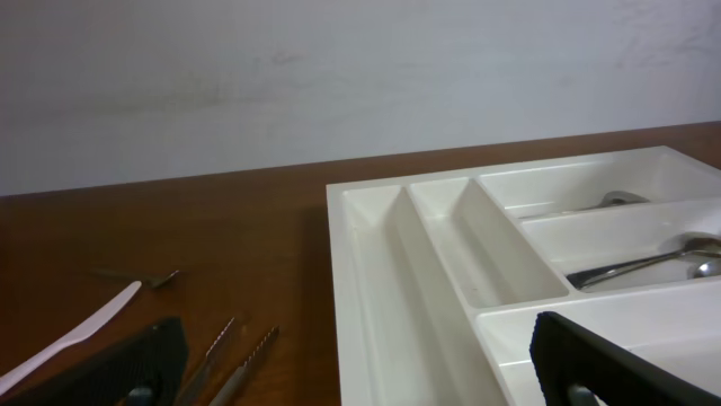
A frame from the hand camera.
* **distance pixel (192, 248) to pixel (25, 46) (cm):** 38.4
* **pixel (411, 250) z-depth (cm):** 38.7
* **depth reading for pixel (192, 248) (cm):** 42.9
* **distance camera to pixel (686, 338) (cm):** 27.9
* **distance from pixel (297, 380) to pixel (411, 250) (cm):** 17.3
